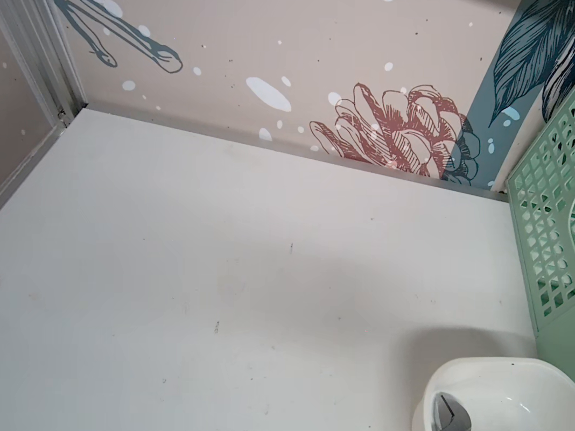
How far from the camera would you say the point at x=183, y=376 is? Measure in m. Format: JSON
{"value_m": 0.348}
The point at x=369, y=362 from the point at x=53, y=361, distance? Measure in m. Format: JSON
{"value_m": 0.282}
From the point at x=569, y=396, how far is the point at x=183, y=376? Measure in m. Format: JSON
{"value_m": 0.355}
